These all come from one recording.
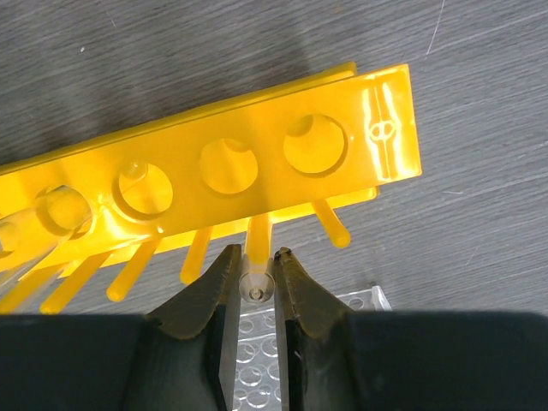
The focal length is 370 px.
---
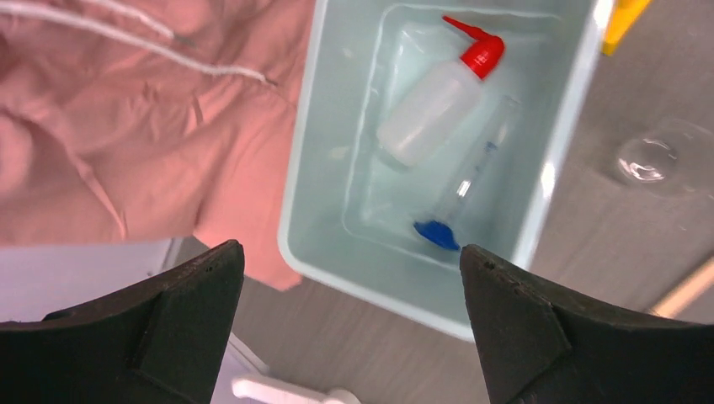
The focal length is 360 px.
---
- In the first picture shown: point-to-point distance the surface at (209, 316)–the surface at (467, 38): 21 centimeters
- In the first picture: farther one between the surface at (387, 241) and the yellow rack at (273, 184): The surface at (387, 241)
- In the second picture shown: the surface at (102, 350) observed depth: 7 centimeters
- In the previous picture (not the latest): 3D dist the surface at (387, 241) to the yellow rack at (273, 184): 13 centimeters
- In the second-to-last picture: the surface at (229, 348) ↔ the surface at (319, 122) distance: 8 centimeters
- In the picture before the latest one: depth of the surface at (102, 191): 13 centimeters
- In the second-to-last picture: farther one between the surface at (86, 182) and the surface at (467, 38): The surface at (467, 38)
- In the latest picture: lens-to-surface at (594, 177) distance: 36 centimeters
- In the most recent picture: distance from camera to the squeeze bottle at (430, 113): 37 centimeters
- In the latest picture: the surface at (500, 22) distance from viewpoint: 35 centimeters
